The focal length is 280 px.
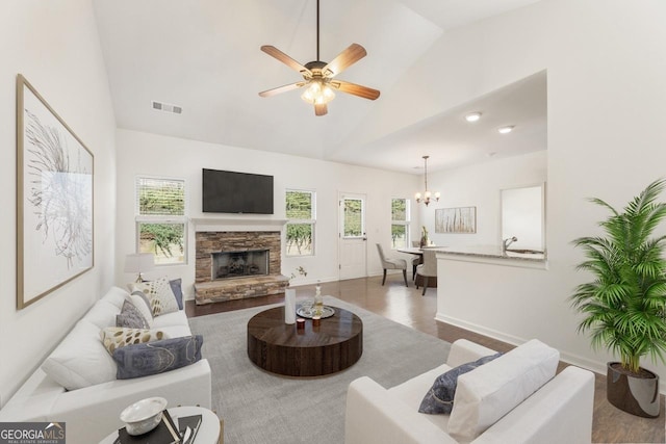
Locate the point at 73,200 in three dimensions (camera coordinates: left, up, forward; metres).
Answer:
(1.95, 0.16, 2.14)

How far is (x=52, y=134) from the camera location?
5.84ft

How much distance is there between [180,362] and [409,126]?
166 inches

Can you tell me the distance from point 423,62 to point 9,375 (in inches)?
196

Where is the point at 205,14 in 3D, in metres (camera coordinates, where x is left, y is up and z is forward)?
(1.52, 2.49, 3.39)

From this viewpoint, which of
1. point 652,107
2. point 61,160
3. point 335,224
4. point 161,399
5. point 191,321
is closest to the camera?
point 161,399

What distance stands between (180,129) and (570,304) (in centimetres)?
601

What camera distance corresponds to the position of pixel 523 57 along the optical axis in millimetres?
3057

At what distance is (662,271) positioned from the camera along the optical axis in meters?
2.04

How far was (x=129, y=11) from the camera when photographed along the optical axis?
3152mm

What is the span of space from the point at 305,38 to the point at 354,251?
479 cm

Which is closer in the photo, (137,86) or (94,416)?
(94,416)

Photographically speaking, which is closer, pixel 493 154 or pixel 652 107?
pixel 652 107

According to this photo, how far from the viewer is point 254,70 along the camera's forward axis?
168 inches

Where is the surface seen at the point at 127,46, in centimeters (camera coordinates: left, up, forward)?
(253, 216, 349)

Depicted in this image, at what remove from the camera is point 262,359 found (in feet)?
8.70

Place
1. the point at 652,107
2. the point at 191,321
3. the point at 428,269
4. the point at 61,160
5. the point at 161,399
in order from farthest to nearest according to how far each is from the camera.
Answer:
the point at 428,269, the point at 191,321, the point at 652,107, the point at 61,160, the point at 161,399

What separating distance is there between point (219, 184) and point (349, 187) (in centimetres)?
315

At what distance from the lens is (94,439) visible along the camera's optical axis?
52.6 inches

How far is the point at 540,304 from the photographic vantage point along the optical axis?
3.07m

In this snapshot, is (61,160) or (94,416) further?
(61,160)

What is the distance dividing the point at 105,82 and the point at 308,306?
12.6 feet

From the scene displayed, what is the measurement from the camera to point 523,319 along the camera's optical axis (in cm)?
321
